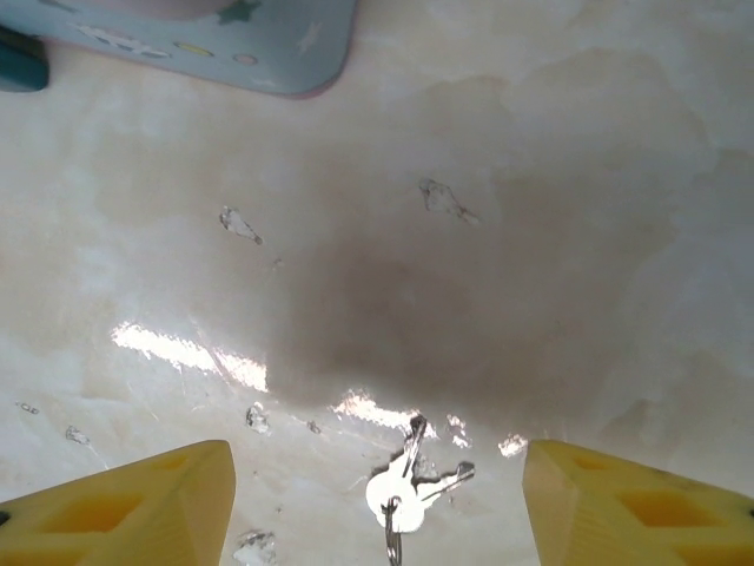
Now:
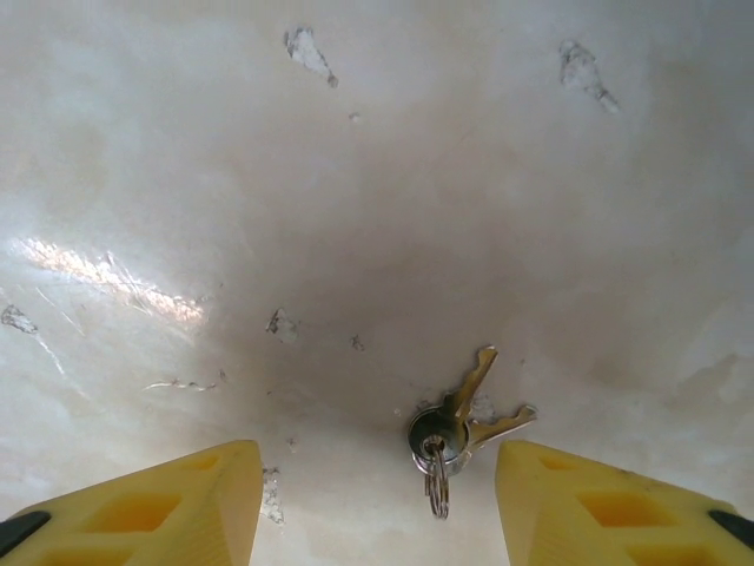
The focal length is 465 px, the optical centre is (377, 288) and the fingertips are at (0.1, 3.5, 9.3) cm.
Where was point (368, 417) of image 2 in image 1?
[334, 485]
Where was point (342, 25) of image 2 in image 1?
[257, 202]
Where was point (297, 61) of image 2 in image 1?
[231, 231]
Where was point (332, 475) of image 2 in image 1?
[315, 535]
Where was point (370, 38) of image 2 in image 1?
[278, 206]
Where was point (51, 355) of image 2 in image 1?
[100, 459]
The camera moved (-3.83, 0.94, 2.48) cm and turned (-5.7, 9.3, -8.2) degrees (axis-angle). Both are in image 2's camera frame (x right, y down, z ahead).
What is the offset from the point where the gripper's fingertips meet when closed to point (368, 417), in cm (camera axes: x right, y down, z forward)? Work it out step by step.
Match in image 1: (334, 485)
Lens distortion: small
Without the rotation = (334, 485) rotated by (5.7, -9.3, 8.2) degrees = (234, 425)
Shift in x = 234 - 368 = -134 px
Pixels from centre = 234 - 377 = -143 px
Depth = (focal length × move right - pixels from centre × move ahead) / shift = (465 × (-3.83) - (-143) × 2.48) / (-134) = (-1780.95 - (-354.64)) / (-134) = -1426.31 / (-134) = 10.6 cm
Right of the camera = (x - centre x) × depth / focal length = (368 - 377) × 10.6 / 465 = -0.2 cm
Down from the camera = (y - centre y) × depth / focal length = (417 - 288) × 10.6 / 465 = 2.9 cm
Offset = (right, down, depth) - fingertips = (-0.2, 2.9, 10.6) - (0.1, 3.5, 9.3) = (-0.3, -0.6, 1.3) cm
Between the fingers? maybe
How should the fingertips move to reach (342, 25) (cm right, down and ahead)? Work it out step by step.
Match in image 1: (257, 202)
Lens distortion: small
Without the rotation = (257, 202) rotated by (5.7, -9.3, 8.2) degrees = (186, 123)
Shift in x = 186 - 342 = -156 px
Pixels from centre = 186 - 377 = -191 px
Depth = (focal length × move right - pixels from centre × move ahead) / shift = (465 × (-3.83) - (-191) × 2.48) / (-156) = (-1780.95 - (-473.68)) / (-156) = -1307.27 / (-156) = 8.4 cm
Right of the camera = (x - centre x) × depth / focal length = (342 - 377) × 8.4 / 465 = -0.6 cm
Down from the camera = (y - centre y) × depth / focal length = (25 - 288) × 8.4 / 465 = -4.8 cm
Offset = (right, down, depth) - fingertips = (-0.6, -4.8, 8.4) - (0.1, 3.5, 9.3) = (-0.7, -8.3, -0.9) cm
Between the fingers? no
